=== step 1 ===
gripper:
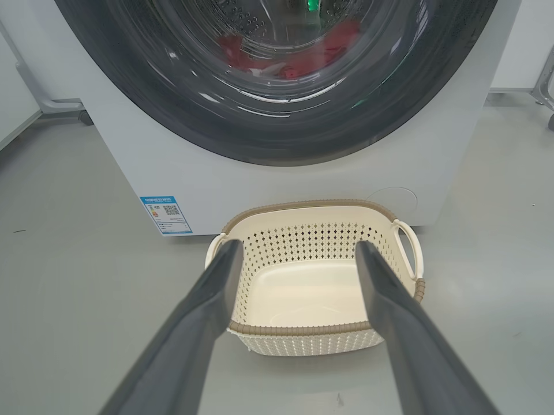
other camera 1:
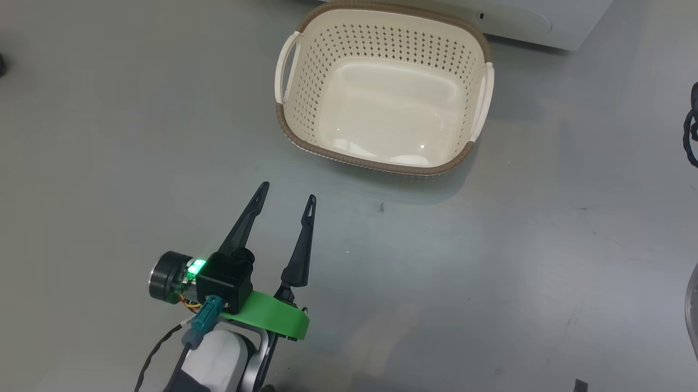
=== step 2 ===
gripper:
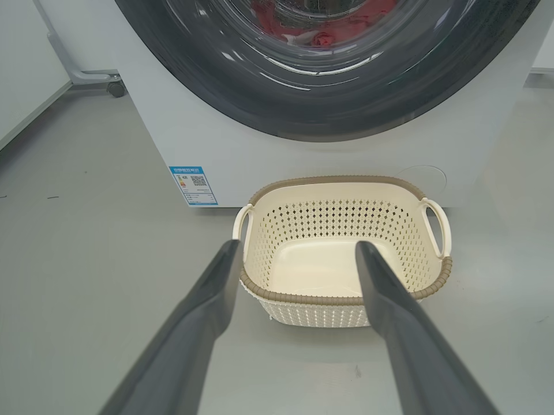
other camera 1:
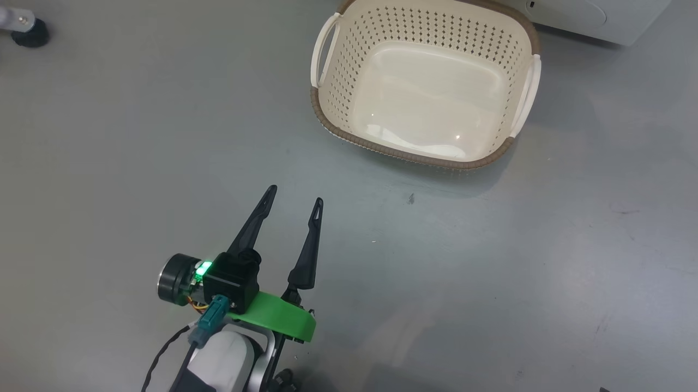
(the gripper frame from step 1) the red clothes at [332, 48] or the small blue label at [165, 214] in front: the red clothes
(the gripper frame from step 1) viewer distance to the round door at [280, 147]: 40.6 cm
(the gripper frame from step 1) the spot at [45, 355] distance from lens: 48.7 cm
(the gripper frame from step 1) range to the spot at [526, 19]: 77.3 cm
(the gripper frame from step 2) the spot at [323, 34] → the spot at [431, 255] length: 35.1 cm
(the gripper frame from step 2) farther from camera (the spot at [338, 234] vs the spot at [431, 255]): the spot at [338, 234]
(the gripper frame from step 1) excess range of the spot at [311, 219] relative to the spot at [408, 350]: 44.7 cm
